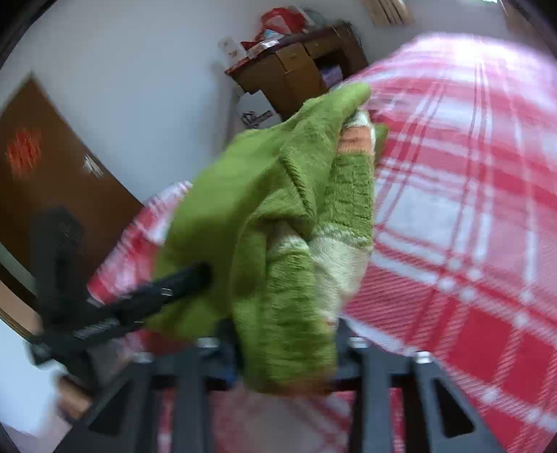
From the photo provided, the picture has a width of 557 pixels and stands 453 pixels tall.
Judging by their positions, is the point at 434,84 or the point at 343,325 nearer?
the point at 343,325

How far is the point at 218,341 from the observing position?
3.04 inches

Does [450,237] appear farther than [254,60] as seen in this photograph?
No

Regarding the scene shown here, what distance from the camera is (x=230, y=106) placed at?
1.615m

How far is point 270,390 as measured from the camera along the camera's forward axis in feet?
0.218

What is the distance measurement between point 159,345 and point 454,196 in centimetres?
28.2

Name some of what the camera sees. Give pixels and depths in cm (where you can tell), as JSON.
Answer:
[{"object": "brown door", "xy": [44, 182]}, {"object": "garment", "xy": [278, 218], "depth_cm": 8.9}]

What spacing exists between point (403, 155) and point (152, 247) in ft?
1.050

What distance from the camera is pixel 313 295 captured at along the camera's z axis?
0.243 feet

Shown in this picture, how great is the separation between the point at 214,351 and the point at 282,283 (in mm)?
37

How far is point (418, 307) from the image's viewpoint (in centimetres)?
8.5

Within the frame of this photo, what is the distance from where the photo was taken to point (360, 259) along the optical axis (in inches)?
3.31

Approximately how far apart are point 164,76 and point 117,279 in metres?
1.651

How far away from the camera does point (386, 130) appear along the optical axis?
0.171 m

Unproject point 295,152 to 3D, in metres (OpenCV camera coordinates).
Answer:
(0.008, -0.036, 0.104)

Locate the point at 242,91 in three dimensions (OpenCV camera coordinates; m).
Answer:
(-0.306, -1.155, 1.616)

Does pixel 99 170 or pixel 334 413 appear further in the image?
pixel 99 170

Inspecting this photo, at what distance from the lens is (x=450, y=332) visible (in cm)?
7.0
